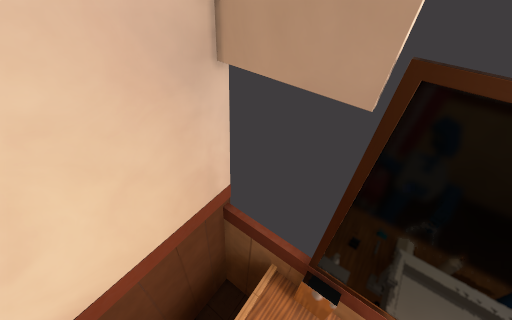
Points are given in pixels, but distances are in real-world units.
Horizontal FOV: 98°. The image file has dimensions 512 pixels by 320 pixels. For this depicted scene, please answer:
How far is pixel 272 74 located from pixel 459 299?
3.281ft

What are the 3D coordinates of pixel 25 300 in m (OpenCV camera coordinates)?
(-0.678, 0.413, 0.654)

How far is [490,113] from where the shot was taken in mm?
481

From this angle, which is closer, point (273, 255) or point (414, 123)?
point (414, 123)

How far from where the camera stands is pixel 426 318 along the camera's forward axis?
0.90 metres

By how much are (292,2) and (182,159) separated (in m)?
0.68

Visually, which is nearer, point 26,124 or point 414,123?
point 26,124

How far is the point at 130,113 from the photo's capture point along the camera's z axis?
2.194ft

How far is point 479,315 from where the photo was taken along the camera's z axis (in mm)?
748

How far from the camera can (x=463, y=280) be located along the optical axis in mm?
718

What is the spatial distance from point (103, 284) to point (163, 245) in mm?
270

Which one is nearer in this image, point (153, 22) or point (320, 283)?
point (153, 22)

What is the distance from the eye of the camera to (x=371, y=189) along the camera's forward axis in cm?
74.8

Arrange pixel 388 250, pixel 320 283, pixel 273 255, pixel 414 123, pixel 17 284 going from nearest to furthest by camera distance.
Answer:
pixel 414 123 < pixel 17 284 < pixel 388 250 < pixel 320 283 < pixel 273 255

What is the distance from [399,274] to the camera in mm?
865

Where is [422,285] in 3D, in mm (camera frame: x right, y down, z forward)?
(619, 466, 826)

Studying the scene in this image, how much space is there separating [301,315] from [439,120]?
1270 mm

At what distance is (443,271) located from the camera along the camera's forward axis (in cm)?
74.4

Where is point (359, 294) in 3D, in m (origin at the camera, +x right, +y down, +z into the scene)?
(0.503, 0.653, 1.079)

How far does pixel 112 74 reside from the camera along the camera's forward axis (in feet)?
1.91

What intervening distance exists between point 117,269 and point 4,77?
779mm

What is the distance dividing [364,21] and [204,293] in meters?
2.12

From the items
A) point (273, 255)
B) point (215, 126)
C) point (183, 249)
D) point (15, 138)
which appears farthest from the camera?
point (273, 255)
